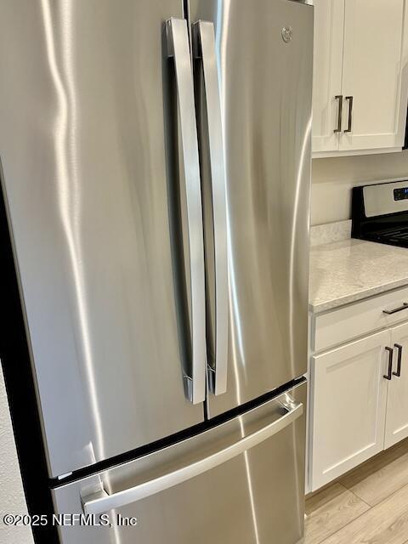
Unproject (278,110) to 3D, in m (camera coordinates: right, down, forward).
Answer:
(0.19, -0.41, 1.14)

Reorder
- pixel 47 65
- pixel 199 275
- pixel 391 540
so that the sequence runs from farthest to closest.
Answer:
pixel 391 540 → pixel 199 275 → pixel 47 65

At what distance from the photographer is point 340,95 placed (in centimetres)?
183

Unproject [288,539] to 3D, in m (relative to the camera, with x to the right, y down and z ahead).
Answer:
(0.28, 0.89, 1.51)

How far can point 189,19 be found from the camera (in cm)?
95

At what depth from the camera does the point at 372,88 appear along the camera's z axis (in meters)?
1.92

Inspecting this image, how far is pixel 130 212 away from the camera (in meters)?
0.95

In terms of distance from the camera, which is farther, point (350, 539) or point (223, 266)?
point (350, 539)

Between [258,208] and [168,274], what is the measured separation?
304 mm

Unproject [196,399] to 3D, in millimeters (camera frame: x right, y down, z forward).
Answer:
(-18, 317, 1127)

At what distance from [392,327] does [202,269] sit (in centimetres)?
109

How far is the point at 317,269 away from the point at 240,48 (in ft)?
3.49

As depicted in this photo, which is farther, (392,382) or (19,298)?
(392,382)

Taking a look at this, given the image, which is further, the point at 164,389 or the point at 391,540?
the point at 391,540

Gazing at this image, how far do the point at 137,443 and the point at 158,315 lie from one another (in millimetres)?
317

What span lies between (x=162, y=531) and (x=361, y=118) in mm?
1717

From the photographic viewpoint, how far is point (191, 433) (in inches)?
46.5

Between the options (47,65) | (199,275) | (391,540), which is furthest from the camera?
(391,540)

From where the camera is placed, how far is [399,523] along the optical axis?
177 centimetres

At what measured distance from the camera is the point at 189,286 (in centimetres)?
105

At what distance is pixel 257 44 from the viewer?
41.6 inches

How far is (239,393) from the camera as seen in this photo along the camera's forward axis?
125 centimetres

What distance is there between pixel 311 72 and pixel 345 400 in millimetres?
1163
